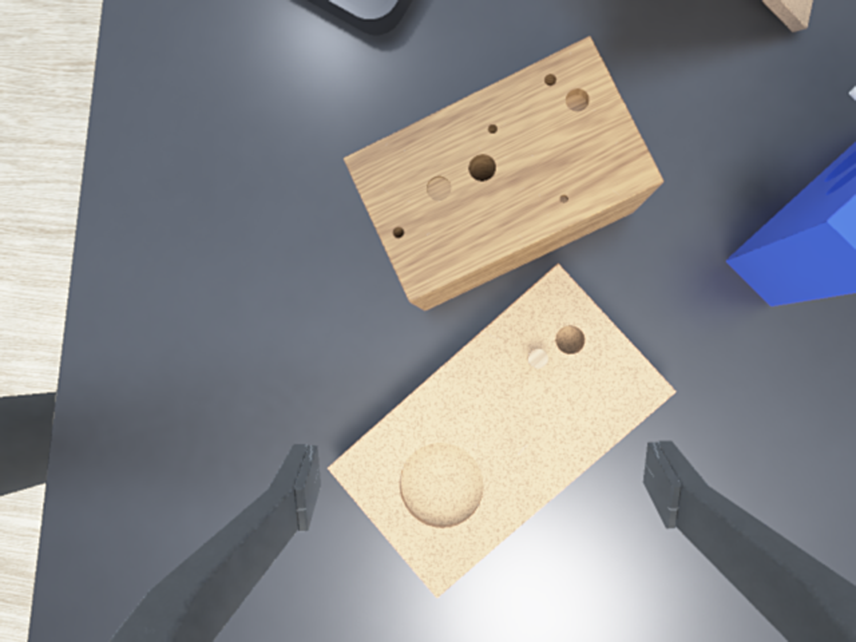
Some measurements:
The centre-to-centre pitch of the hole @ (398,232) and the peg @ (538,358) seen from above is 0.106m.
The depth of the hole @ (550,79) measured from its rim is 0.012m.
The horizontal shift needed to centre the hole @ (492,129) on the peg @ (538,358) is 0.130m.
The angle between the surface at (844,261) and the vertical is 0°.
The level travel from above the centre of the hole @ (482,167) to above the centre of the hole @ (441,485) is 0.186m.
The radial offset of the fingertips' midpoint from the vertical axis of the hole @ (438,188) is 0.122m.
